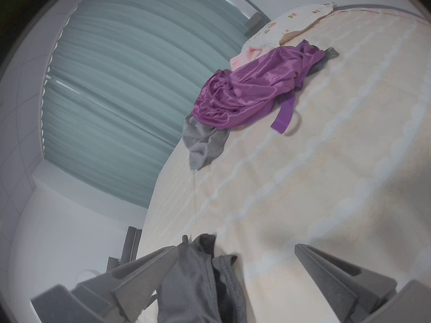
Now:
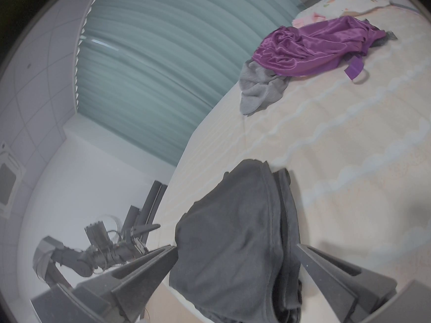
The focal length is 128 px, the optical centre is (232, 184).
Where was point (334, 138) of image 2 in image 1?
[260, 214]
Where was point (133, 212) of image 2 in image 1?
[112, 263]
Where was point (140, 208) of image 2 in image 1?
[119, 258]
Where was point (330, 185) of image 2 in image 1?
[257, 267]
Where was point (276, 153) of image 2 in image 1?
[218, 223]
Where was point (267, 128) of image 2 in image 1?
[210, 191]
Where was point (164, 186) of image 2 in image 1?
[139, 231]
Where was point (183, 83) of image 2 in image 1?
[143, 126]
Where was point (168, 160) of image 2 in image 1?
[138, 203]
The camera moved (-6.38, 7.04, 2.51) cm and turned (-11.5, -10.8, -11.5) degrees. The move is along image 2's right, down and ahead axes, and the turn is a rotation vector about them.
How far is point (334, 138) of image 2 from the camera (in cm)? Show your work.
Same point in image 1: (260, 214)
Lens distortion: too large to triangulate
Depth by eye ≈ 12.3 cm
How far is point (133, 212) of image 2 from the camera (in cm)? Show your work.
Same point in image 1: (112, 263)
Lens distortion: too large to triangulate
Depth by eye ≈ 184.1 cm
